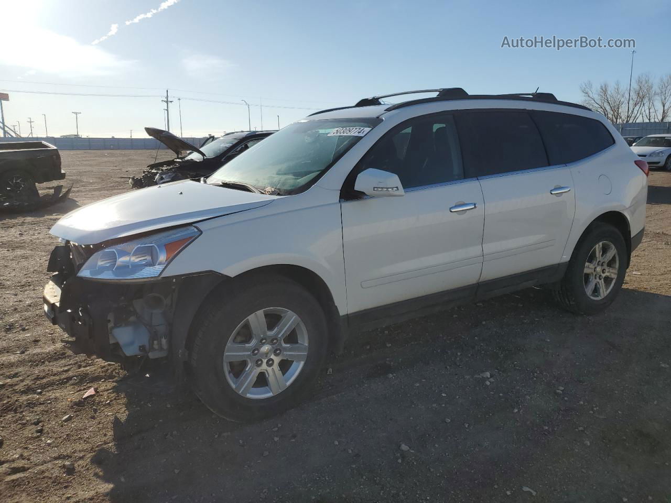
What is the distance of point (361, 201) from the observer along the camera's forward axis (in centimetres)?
324

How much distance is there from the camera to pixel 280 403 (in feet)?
10.3

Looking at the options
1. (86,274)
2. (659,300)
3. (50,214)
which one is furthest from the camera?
(50,214)

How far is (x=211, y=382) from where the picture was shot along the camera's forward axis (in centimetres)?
287

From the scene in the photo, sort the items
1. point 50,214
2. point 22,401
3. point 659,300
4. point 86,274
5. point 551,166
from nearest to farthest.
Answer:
point 86,274
point 22,401
point 551,166
point 659,300
point 50,214

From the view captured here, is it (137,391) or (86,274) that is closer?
(86,274)

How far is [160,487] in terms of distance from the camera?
8.52 ft

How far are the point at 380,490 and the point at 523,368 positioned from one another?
1744 millimetres

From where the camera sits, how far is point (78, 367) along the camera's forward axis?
12.4ft

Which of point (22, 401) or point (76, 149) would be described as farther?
point (76, 149)

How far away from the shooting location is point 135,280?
8.69 ft

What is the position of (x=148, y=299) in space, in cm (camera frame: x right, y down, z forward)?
(-107, 28, 288)

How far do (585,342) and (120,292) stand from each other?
3611 millimetres

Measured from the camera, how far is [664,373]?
3.71 m

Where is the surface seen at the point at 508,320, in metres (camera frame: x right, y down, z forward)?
(1.60, 0.64, 4.66)

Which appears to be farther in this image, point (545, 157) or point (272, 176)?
point (545, 157)

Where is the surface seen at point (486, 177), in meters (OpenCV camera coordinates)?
(1.14, -0.56, 3.83)

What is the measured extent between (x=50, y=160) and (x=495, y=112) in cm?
1199

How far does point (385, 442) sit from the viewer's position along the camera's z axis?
2934mm

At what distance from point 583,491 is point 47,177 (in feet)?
44.1

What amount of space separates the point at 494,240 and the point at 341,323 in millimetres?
1416

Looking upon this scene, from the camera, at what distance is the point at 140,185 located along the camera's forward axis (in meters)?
11.8

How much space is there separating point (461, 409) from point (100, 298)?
2.29 metres
